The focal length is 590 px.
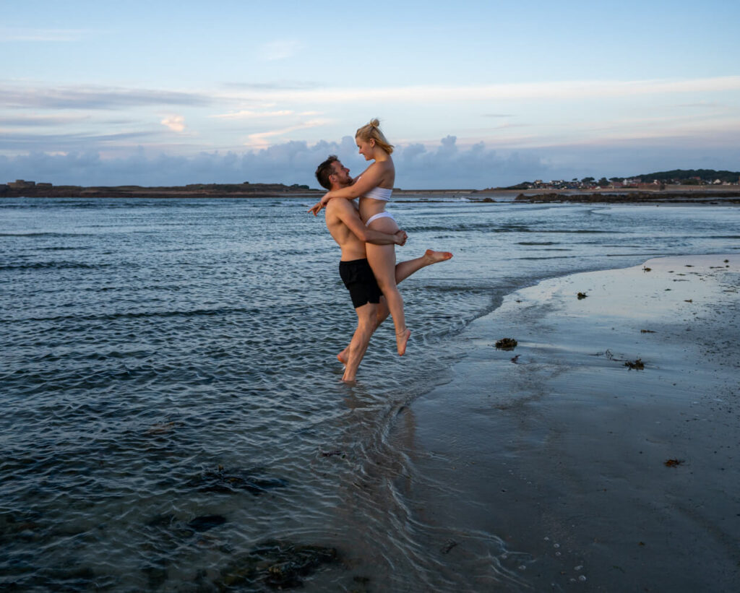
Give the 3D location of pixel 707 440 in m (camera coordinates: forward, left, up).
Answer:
(4.76, -2.72, -1.17)

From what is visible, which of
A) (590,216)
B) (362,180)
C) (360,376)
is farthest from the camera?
(590,216)

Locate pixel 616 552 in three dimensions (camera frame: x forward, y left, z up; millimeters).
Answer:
(3314, -1382, -1437)

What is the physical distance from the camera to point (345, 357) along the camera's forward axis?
6992mm

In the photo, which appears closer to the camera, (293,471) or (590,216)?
(293,471)

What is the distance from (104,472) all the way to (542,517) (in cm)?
332

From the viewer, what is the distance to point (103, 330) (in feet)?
31.4

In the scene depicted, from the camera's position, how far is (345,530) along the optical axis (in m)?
3.71

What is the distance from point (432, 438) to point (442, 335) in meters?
4.15

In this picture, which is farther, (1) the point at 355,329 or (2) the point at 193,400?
(1) the point at 355,329

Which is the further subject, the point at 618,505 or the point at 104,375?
the point at 104,375

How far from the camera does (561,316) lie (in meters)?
10.1

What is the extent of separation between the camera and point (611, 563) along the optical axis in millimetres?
3215

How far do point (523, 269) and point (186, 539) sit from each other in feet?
48.8

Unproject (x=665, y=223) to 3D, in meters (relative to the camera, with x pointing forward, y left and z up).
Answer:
(35.97, -18.03, 4.45)

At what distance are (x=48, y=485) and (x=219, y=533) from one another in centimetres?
163

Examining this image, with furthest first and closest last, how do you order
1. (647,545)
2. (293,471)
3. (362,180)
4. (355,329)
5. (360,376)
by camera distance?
(355,329) > (360,376) > (362,180) > (293,471) > (647,545)

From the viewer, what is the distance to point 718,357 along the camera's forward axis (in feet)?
23.6

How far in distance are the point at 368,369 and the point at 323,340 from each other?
5.41ft

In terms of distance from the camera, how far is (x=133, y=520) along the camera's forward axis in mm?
3926

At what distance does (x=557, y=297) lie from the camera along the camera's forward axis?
39.5ft

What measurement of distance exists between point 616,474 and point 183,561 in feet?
9.71

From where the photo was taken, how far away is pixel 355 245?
624 centimetres
